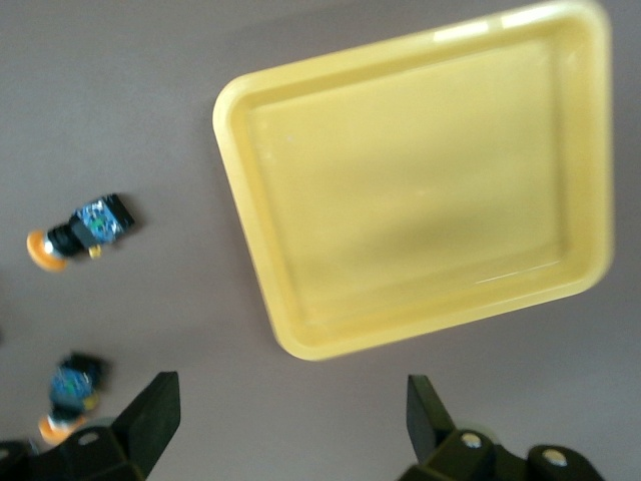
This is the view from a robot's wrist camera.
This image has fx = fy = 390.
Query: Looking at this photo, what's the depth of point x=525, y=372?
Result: 43.6 cm
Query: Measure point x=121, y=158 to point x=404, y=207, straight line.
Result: 26.1 cm
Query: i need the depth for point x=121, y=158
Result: 34.1 cm
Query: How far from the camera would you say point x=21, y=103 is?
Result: 32.3 cm
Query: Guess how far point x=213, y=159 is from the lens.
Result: 34.7 cm
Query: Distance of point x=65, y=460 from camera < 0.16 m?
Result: yes
